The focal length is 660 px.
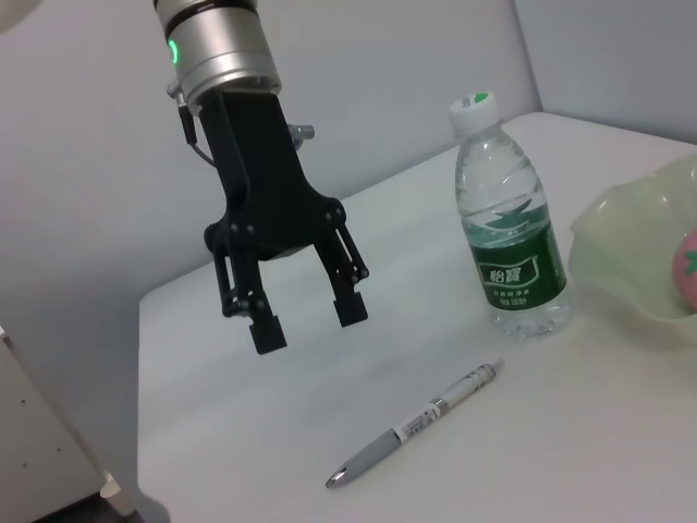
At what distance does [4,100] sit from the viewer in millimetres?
721

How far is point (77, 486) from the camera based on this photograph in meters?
1.597

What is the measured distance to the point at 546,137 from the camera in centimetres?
81.7

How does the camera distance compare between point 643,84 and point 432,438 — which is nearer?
point 432,438

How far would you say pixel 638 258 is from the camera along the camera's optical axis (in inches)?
19.35

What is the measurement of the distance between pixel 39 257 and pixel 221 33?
0.524m

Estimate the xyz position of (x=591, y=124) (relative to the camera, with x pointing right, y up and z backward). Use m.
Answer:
(0.282, 0.166, -0.795)

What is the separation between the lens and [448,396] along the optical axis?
0.451 metres

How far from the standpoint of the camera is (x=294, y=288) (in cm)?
70.2

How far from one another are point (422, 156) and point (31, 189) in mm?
490

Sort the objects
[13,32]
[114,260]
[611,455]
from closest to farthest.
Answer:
[611,455], [13,32], [114,260]

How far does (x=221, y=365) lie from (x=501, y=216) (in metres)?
0.307

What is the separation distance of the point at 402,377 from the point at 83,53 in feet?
1.690

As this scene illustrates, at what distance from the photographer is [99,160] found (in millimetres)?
774

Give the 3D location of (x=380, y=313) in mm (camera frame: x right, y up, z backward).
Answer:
(22, -45, -593)

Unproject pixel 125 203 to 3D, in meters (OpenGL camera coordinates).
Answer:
(-0.277, 0.073, -0.800)

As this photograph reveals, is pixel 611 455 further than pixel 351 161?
No

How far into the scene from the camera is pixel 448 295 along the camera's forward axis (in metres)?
0.577

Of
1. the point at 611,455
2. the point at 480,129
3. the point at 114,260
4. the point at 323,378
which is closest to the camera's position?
the point at 611,455

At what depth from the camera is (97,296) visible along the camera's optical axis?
0.827 meters

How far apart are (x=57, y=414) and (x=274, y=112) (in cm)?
136.6

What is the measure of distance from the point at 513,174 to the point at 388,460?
20.4 cm

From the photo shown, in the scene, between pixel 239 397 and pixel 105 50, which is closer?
pixel 239 397
